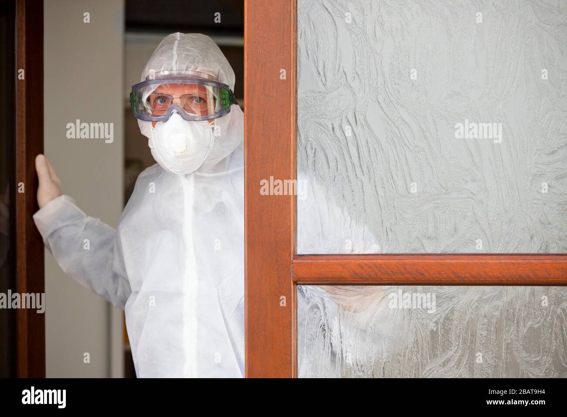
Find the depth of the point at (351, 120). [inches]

35 inches

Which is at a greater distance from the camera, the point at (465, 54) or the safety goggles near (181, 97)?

the safety goggles near (181, 97)

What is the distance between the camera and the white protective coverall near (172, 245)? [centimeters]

111 centimeters

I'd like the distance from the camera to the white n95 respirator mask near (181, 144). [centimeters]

108 centimeters

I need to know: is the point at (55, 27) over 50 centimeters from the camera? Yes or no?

yes

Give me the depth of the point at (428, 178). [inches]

35 inches

